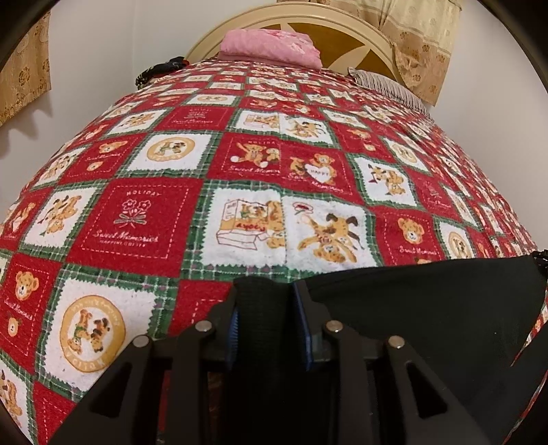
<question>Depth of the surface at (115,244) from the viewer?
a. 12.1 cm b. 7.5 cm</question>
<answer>a.</answer>
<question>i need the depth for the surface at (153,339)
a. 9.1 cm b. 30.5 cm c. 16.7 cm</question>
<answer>a.</answer>
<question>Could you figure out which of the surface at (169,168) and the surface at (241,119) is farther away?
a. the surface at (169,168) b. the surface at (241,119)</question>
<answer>b.</answer>
